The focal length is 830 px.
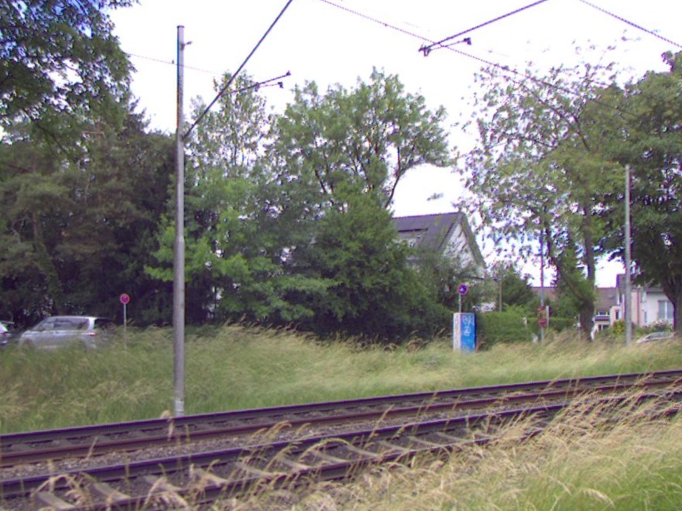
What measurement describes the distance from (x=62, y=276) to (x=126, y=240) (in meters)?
7.30

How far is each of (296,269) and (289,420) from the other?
28697mm

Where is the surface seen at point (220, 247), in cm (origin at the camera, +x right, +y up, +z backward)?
(-674, 41, -4568)

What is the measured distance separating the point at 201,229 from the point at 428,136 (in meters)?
16.8

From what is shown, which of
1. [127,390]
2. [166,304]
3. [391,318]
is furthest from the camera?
[391,318]

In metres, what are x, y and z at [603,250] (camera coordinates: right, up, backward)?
(12.25, 0.16, -41.45)

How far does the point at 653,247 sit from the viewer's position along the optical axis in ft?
153

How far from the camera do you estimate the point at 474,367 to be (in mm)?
22721

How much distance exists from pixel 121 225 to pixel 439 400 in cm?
2969

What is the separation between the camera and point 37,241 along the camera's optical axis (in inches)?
1705

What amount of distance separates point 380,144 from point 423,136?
3279 mm

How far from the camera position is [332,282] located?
4034 centimetres

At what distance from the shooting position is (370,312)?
44204mm

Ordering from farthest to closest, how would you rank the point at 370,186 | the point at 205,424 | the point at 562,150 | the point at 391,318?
the point at 370,186
the point at 391,318
the point at 562,150
the point at 205,424

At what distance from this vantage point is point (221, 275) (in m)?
42.3

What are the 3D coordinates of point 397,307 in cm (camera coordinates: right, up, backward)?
(284, -262, -4368)

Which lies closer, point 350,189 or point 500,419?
point 500,419

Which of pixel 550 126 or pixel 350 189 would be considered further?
pixel 350 189

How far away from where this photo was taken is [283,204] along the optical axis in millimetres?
41244

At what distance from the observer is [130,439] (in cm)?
1098

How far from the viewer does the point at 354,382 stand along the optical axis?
66.3ft

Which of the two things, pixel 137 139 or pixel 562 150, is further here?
pixel 137 139

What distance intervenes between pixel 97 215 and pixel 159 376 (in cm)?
2325
